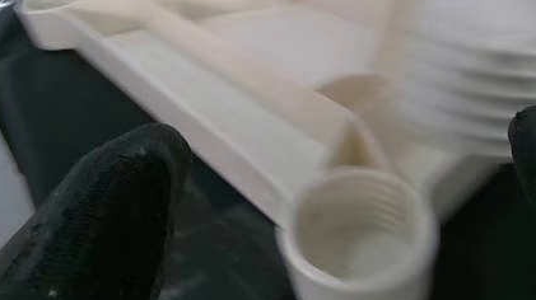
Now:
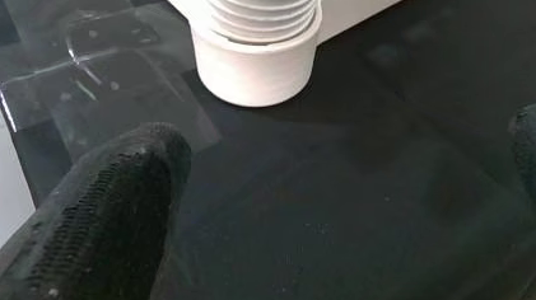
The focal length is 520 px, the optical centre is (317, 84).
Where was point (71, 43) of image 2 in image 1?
hidden
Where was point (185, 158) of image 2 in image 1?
on the gripper
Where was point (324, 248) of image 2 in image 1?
out of view
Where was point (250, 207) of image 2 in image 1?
out of view
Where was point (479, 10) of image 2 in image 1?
out of view
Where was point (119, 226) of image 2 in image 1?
on the gripper
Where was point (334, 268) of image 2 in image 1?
out of view
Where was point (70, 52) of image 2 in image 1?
hidden
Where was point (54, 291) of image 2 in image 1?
on the gripper
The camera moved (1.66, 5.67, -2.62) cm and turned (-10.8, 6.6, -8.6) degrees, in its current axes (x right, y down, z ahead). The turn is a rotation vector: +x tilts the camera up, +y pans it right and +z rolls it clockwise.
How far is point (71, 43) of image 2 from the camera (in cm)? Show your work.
In image 1: hidden, so can't triangulate
Depth by eye ≈ 30.4 cm
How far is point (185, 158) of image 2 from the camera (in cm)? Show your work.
In image 1: it moves with the camera, so can't triangulate
Depth by eye ≈ 9.7 cm
